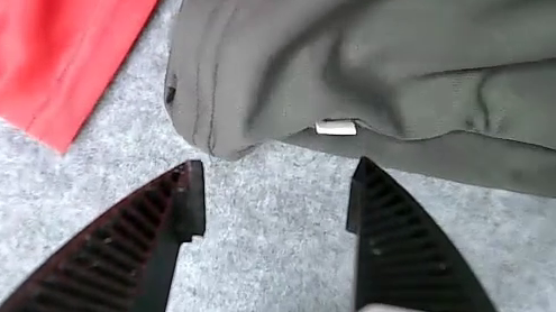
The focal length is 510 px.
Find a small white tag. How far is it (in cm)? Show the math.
Position in the image: (338, 127)
Endpoints: (315, 127), (356, 127)
Size in the image = 356 − 315 = 41 px
Physical size ≈ 1.7 cm
Distance = focal length × physical size ÷ size in the image = 510 × 1.7 ÷ 41 = 21.1 cm
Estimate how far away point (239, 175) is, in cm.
22.9
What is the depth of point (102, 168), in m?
0.227
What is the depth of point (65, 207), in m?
0.235
